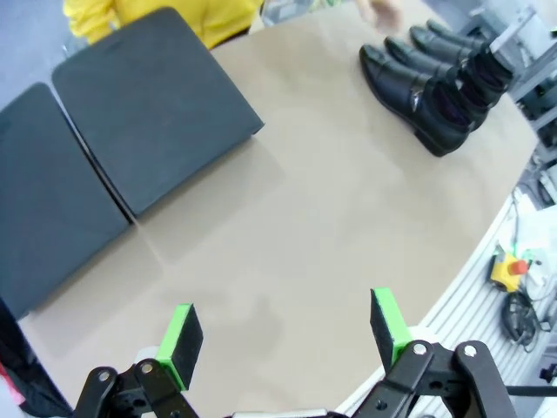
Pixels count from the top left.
Give the depth of the stand at x=149, y=104 relative to the camera.

37.4 cm

Give the depth of point x=345, y=288 relative to the camera.

45.3 cm

Give the depth of point x=86, y=232 relative to the camera.

33.4 cm

Give the depth of point x=507, y=66 relative to the camera.

45.7 cm

Give the depth of point x=393, y=232 relative to the camera.

49.4 cm

Give the depth of point x=211, y=383 relative to the camera.

37.8 cm

I'd like the distance from the camera to point x=473, y=394.

7.1 cm

